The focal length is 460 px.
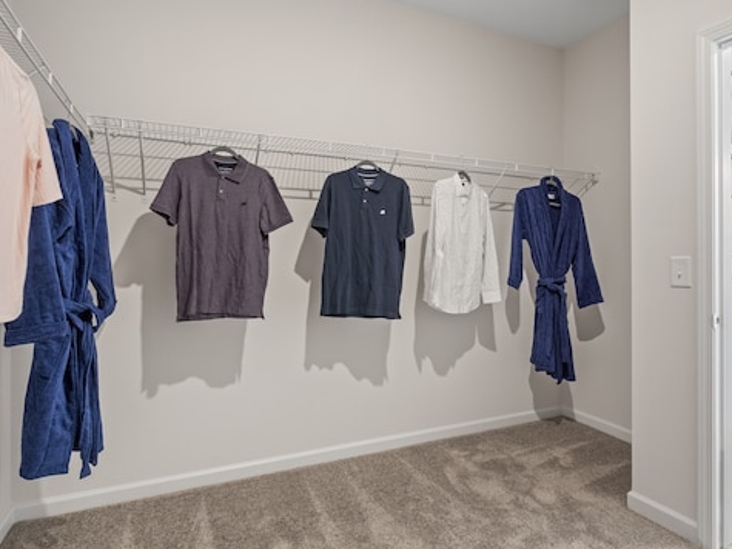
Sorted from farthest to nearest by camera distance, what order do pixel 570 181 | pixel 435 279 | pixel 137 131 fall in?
pixel 570 181 → pixel 435 279 → pixel 137 131

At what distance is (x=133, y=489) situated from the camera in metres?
2.23

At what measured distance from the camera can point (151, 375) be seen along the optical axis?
2268mm

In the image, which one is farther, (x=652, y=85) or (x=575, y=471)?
(x=575, y=471)

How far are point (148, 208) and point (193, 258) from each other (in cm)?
41

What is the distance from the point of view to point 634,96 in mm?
2031

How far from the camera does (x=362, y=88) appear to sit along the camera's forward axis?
2.65 metres

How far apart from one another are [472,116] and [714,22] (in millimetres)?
1427

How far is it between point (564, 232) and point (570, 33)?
4.66 feet

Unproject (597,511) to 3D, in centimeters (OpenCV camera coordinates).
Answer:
(105, 107, 206)

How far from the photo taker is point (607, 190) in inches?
116

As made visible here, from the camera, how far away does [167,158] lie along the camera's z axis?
229 cm

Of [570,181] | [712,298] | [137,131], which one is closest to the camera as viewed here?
[712,298]

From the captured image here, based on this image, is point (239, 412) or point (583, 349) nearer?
point (239, 412)

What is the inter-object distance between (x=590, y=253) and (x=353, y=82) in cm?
186

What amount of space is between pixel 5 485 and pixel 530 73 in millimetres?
3725

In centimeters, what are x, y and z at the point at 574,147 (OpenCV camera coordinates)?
(149, -91, 318)

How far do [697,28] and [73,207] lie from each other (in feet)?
8.08

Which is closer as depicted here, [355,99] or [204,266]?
[204,266]

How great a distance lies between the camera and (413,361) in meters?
2.85

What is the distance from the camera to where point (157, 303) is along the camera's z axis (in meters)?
2.27

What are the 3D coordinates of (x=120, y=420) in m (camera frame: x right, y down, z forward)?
(-1.16, 0.68, 2.22)

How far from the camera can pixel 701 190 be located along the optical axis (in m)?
1.75
